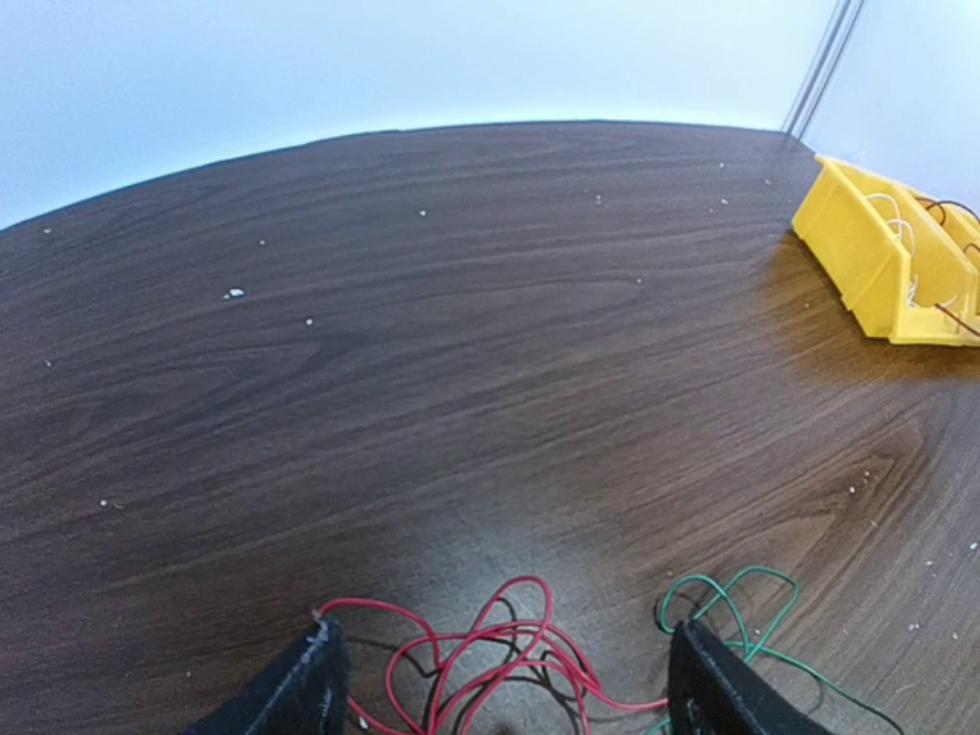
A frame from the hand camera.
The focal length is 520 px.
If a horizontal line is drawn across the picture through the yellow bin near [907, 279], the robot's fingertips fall below it.
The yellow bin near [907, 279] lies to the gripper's right.
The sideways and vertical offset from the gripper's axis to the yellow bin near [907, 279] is 29.2 centimetres right and 3.5 centimetres up.
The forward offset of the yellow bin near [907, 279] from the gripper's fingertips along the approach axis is 23.7 centimetres.
